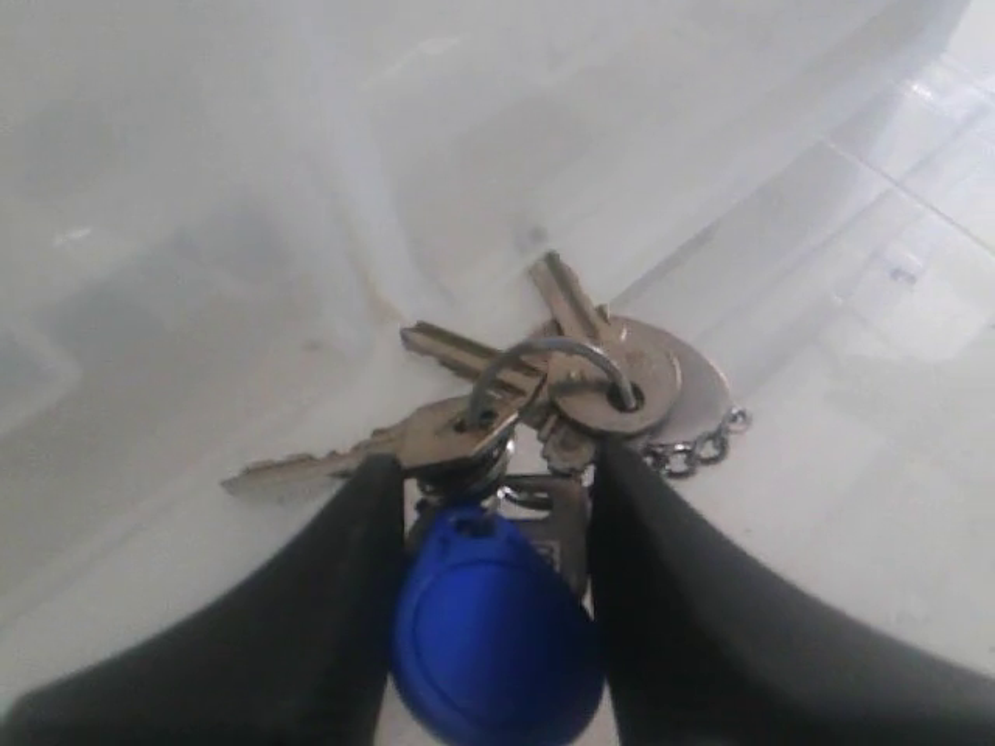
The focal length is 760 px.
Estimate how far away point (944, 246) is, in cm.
24.4
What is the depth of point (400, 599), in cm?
10.8
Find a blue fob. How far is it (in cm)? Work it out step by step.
Pixel: (495, 641)
Opposite edges: (395, 626), (593, 626)
Apparent size = 593 - 395 = 198 px
True size: about 2.8 cm
Depth = focal length * true size / apparent size = 760 * 2.8 / 198 = 10.7 cm
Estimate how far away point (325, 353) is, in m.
0.251
